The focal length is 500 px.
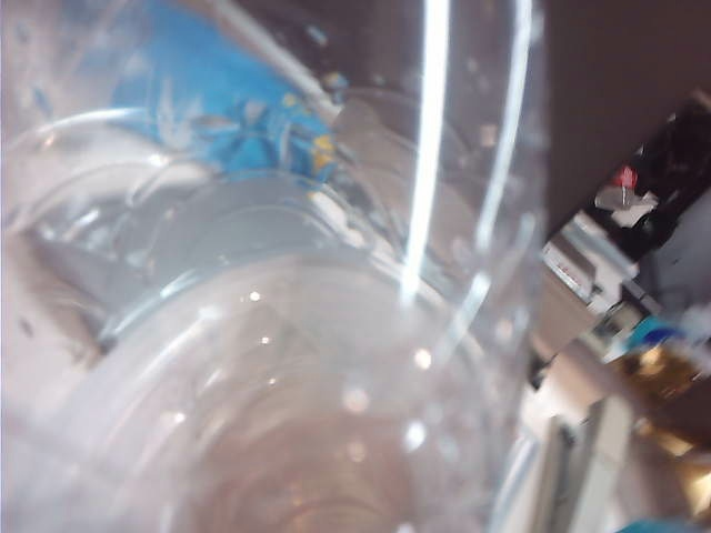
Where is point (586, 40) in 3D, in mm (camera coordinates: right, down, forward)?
(214, -215, 486)

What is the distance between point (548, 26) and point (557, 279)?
25.4cm

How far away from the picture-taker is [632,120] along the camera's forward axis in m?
0.484

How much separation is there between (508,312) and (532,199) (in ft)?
0.401

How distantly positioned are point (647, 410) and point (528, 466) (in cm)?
25.1

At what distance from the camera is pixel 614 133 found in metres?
0.495

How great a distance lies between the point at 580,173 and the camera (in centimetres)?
52.2

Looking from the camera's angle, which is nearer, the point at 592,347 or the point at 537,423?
the point at 537,423

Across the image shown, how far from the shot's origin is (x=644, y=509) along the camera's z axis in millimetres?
381

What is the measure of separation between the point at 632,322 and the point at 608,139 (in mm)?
259

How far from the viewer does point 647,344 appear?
0.620 metres

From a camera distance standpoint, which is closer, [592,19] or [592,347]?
[592,19]

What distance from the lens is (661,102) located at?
1.536 ft

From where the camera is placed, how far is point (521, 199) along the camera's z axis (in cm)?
52.8

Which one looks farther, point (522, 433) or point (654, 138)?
point (654, 138)

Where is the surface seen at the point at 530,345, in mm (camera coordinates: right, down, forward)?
(178, 86, 535)

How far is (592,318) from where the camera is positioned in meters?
0.523
